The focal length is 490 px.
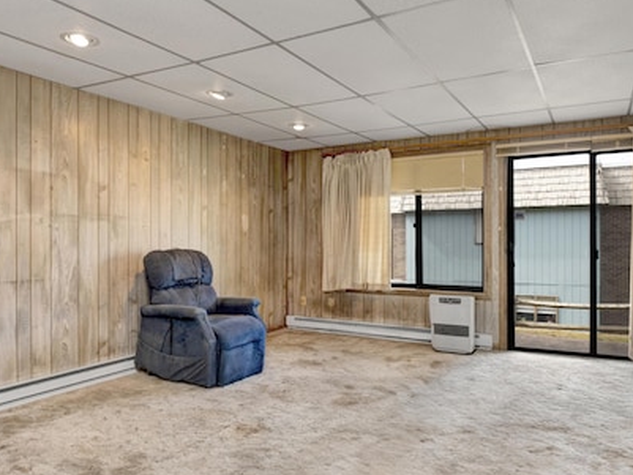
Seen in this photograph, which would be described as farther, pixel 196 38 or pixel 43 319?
pixel 43 319

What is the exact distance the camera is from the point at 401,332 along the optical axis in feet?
19.5

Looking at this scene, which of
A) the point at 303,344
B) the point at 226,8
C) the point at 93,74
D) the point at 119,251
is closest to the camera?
the point at 226,8

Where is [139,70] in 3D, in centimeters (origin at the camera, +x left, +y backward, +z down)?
(127, -348, -120)

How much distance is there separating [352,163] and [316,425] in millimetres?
3817

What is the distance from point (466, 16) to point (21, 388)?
3.75 meters

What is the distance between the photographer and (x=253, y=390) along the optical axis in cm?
383

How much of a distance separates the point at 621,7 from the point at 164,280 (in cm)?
366

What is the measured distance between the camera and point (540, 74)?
3.75 metres

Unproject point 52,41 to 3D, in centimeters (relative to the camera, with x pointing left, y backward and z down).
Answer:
(162, -296, -120)

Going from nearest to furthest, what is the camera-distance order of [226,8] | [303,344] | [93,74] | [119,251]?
[226,8] < [93,74] < [119,251] < [303,344]

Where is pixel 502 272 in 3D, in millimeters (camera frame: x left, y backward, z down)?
(-1996, -5503, 379)

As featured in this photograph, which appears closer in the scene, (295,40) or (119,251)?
(295,40)

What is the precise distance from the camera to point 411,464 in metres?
2.60

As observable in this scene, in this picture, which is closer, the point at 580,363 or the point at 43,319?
the point at 43,319

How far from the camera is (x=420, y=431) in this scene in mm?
3070

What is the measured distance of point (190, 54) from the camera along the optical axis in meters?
3.21

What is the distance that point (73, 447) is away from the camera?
2672 millimetres

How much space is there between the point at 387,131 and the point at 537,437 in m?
3.54

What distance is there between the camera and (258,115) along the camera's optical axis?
4.82 metres

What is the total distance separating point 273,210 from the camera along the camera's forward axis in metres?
6.53

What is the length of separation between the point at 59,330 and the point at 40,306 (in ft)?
0.83

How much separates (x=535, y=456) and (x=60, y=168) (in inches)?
149
